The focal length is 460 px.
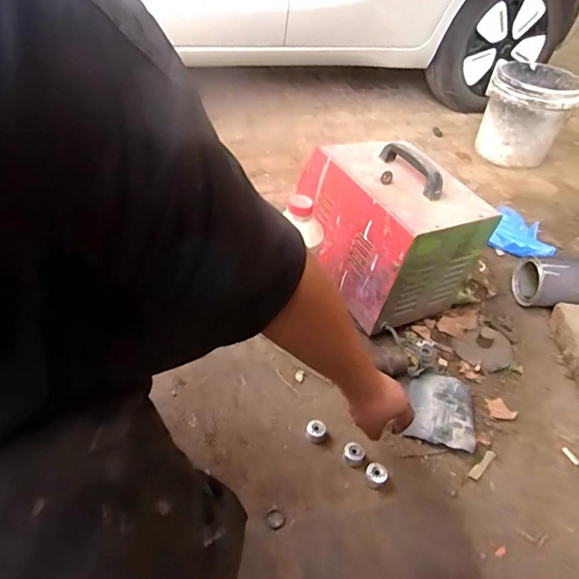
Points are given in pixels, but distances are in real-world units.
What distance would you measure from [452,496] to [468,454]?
7.9 cm

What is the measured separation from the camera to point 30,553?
19.1 cm

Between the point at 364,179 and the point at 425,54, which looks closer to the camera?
the point at 364,179

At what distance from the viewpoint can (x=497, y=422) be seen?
0.754 metres

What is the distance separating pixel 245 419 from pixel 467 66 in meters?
1.578

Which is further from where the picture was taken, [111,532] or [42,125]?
[111,532]

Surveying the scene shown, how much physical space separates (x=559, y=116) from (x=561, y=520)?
1160 mm

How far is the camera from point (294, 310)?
0.427 m

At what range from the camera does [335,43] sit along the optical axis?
1.497 meters

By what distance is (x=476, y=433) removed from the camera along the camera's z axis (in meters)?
0.734

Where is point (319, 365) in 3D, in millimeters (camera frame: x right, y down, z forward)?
(34, 85, 510)

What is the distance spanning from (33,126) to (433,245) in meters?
0.686

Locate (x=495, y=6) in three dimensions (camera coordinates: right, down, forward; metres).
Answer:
(0.715, -0.982, 1.579)

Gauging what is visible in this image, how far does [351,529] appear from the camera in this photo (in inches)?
23.69

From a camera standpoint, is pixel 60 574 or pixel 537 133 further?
pixel 537 133

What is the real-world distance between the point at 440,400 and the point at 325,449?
22.0 centimetres

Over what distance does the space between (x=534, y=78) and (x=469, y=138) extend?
0.272 m

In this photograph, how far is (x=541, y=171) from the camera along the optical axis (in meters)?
1.454

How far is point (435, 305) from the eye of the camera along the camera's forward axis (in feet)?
2.930

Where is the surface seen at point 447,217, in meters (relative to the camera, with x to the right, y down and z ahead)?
(0.260, -0.118, 0.747)

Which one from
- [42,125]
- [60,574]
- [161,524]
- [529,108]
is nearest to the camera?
[42,125]

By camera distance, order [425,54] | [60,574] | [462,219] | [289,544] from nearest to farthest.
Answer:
[60,574] → [289,544] → [462,219] → [425,54]

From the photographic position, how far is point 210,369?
0.790 meters
